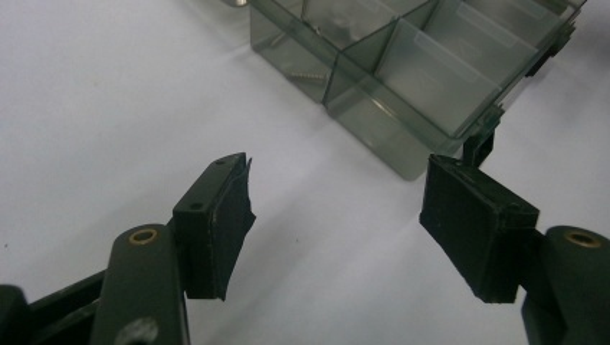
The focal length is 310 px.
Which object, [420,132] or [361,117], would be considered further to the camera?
[361,117]

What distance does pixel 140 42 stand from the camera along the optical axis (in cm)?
18.0

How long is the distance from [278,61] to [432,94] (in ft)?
0.291

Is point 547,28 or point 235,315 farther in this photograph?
point 547,28

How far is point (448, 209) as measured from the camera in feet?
0.249

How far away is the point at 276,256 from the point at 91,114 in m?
0.114

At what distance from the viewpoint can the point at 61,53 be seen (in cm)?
16.7

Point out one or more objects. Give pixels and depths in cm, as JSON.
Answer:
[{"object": "small screw", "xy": [305, 74], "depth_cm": 16.9}]

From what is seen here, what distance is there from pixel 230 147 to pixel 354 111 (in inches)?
2.54

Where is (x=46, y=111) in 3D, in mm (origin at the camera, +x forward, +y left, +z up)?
(148, 124, 29)

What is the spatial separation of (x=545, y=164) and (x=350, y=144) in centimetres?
12.3

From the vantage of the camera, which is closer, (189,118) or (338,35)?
(189,118)

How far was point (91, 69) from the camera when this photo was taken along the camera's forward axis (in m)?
0.165

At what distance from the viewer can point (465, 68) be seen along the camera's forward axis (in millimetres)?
153

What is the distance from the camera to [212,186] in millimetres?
75

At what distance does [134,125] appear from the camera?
6.02 inches

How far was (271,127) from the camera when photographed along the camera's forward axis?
16.6 centimetres

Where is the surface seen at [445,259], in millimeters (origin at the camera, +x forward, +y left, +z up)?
(146, -66, -41)
